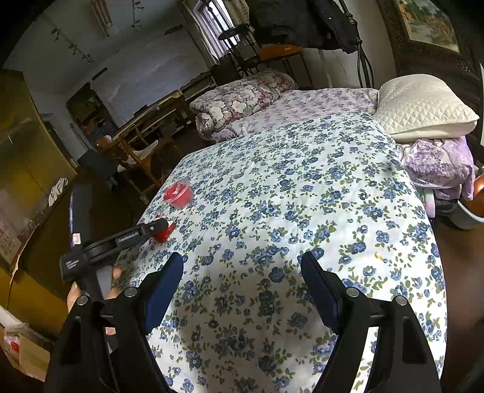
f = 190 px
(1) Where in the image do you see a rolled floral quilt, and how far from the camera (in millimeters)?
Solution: (242, 100), 1141 millimetres
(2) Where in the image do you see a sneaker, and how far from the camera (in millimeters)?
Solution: Not in view
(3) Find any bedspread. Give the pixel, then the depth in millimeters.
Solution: (302, 196), 219 millimetres
